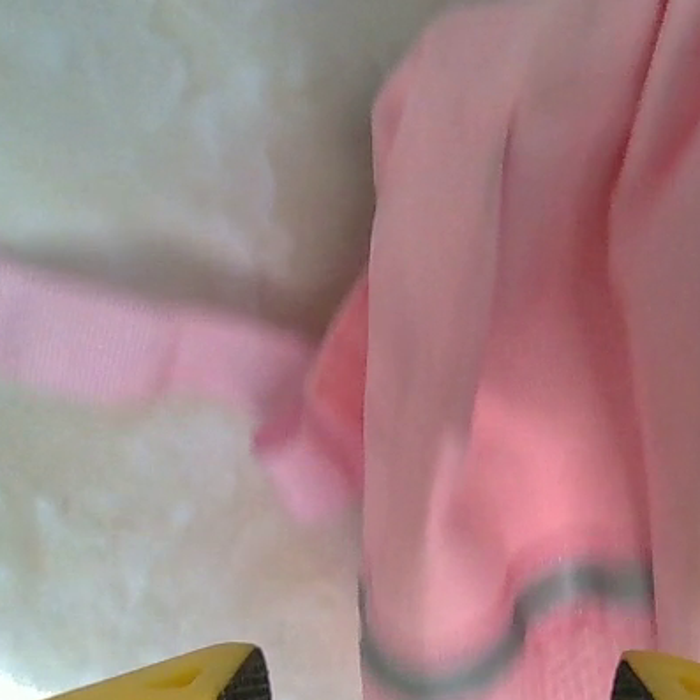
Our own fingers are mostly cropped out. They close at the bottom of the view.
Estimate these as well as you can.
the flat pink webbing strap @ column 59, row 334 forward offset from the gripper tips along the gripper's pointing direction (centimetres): 8.6
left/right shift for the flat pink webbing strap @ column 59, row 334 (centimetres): left 9.0
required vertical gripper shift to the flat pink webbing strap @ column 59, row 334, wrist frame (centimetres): up 2.1
